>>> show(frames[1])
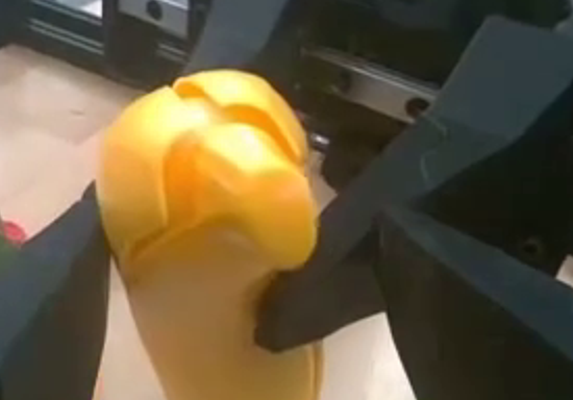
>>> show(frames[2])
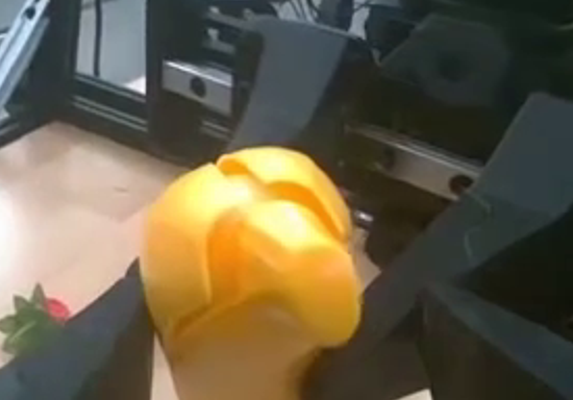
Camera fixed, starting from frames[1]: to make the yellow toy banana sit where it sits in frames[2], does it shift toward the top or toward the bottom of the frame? toward the bottom
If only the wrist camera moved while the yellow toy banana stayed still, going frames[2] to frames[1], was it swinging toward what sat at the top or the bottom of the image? the bottom
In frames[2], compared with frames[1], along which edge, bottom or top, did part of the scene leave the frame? bottom
